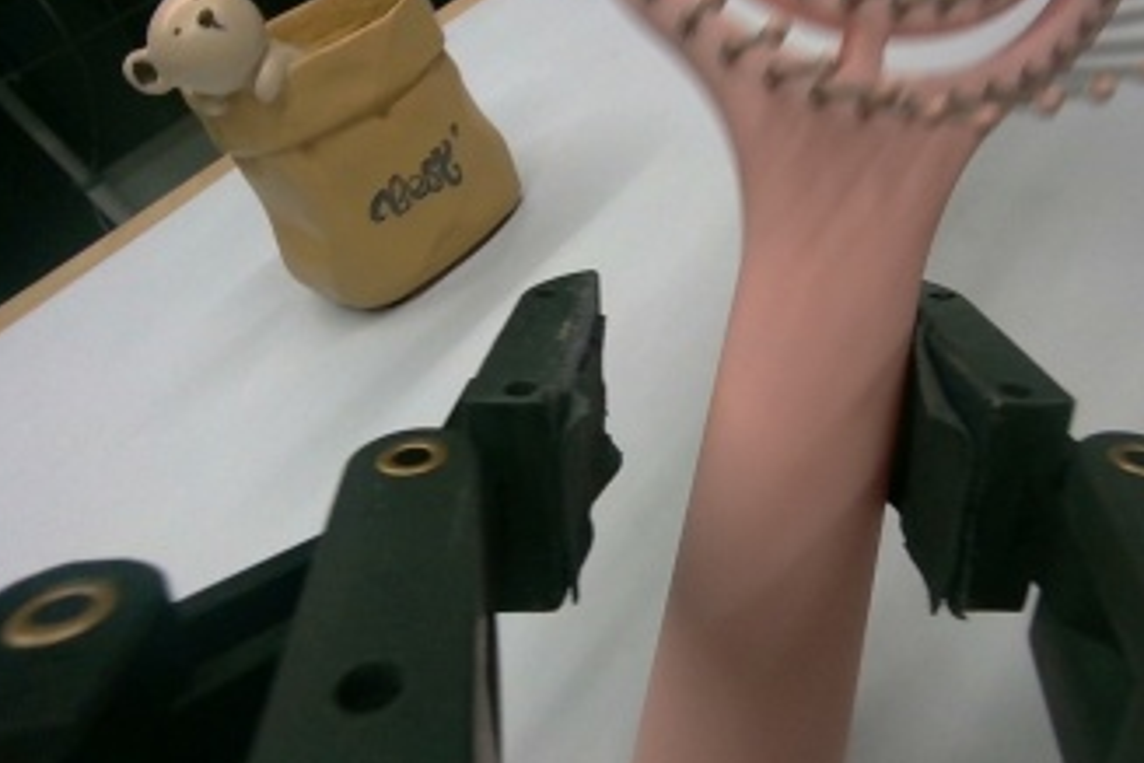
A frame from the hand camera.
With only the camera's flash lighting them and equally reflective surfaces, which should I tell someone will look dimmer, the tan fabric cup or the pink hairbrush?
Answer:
The tan fabric cup
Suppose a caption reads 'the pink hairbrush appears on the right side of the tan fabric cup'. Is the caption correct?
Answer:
Yes
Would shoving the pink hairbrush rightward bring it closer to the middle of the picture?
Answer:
No
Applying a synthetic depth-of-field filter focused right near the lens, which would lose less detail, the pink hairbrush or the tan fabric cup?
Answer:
The pink hairbrush
